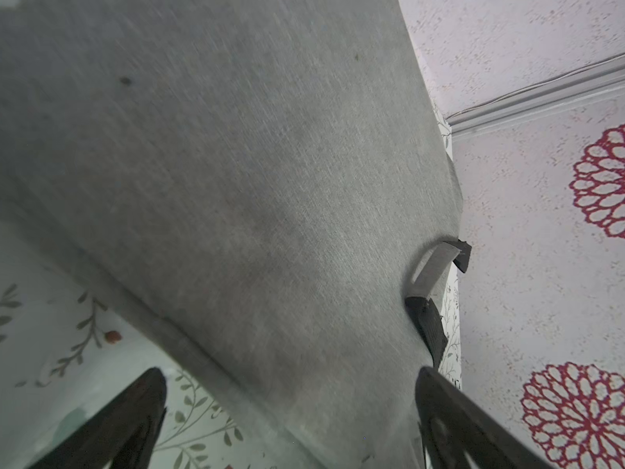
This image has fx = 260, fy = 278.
the spot at (57, 399) camera range (cm): 9
range to the spot at (327, 42) (cm): 16
the spot at (395, 238) range from camera (cm): 20
the spot at (303, 148) to the spot at (91, 311) depth separation (cm): 4
dist the spot at (303, 148) to the spot at (91, 311) (cm): 12
